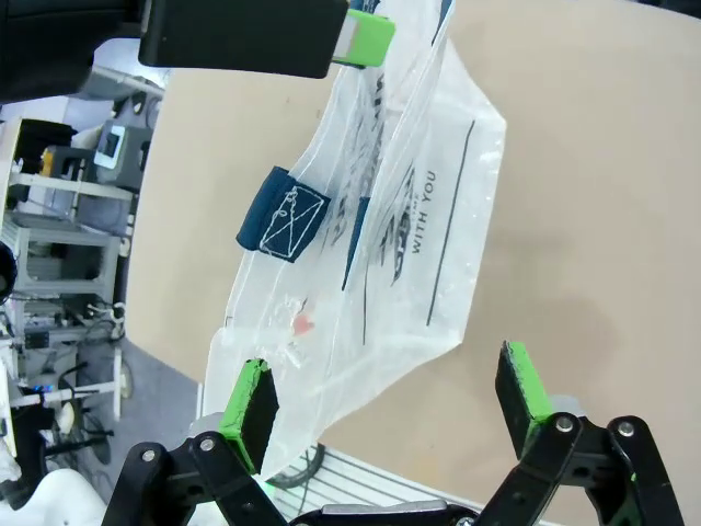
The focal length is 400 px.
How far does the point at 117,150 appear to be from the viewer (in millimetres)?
1602

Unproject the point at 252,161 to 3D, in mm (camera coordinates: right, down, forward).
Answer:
(-142, -156, 542)

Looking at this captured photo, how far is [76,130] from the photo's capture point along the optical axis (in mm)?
2663

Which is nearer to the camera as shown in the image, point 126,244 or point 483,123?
point 483,123

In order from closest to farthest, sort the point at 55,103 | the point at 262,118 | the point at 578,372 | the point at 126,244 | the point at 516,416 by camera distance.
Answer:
1. the point at 516,416
2. the point at 578,372
3. the point at 262,118
4. the point at 126,244
5. the point at 55,103

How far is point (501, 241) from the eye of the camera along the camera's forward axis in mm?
389

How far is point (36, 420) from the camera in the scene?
2061 mm

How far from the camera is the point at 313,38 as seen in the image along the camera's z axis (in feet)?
0.36

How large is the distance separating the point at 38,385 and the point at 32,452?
546mm

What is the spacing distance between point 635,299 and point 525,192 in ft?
0.53

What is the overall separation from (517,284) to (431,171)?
0.15 m

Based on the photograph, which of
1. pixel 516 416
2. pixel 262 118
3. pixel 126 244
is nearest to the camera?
pixel 516 416

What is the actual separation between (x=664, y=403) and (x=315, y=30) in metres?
0.44

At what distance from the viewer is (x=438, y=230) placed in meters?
0.42

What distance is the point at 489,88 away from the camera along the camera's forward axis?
39.8 cm

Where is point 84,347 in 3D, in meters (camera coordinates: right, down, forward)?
(-2.064, 0.601, 2.540)

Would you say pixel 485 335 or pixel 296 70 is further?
pixel 485 335

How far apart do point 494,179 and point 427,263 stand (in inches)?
4.60

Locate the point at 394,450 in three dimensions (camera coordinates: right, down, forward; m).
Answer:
(0.051, 0.210, 0.427)

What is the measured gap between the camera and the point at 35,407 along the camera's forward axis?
2.02 meters

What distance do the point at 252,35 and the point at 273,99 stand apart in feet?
1.56

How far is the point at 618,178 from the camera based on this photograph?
0.33 m

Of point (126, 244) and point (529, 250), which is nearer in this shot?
point (529, 250)
